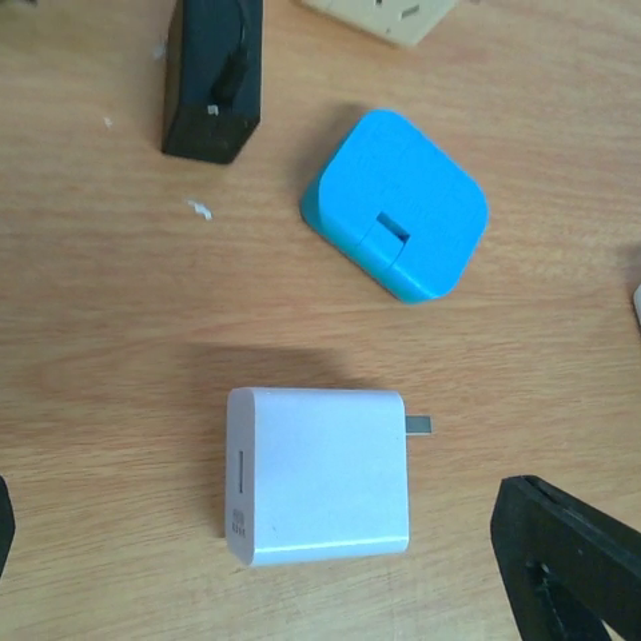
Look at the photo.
Set the gripper width for the white plug adapter at (317, 457): how wide is it? (Unit: cm) A rough figure will do. Answer in JSON. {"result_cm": 6}
Depth of the white plug adapter at (317, 457) from the viewer? (Unit: cm) A rough figure will do. Answer in JSON. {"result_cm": 15}
